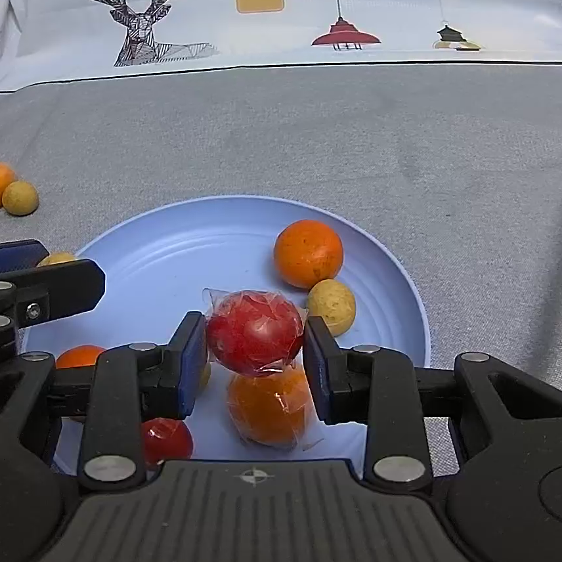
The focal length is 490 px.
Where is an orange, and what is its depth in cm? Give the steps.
Position in the image: (310, 252)
Opposite edges: (276, 268), (339, 237)
Size in the image = √((339 − 276)² + (268 − 237)²) = 70 px
Physical size ≈ 3.8 cm
Depth = focal length × physical size ÷ size in the image = 490 × 3.8 ÷ 70 = 26.6 cm
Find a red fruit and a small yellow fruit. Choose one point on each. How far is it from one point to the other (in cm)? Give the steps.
Red fruit: pixel (255, 332), depth ≈ 13.5 cm
Small yellow fruit: pixel (331, 299), depth ≈ 24.4 cm
Gap in the image plane ≈ 4.0 cm
Depth gap = 24.4 − 13.5 = 10.9 cm
Total distance = √(gap in the image plane² + depth gap²) = √(4.0² + 10.9²) = 11.6 cm
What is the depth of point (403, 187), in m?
0.344
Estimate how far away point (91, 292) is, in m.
0.169
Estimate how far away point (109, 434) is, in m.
0.066
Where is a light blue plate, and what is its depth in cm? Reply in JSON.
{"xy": [160, 261], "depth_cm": 29.4}
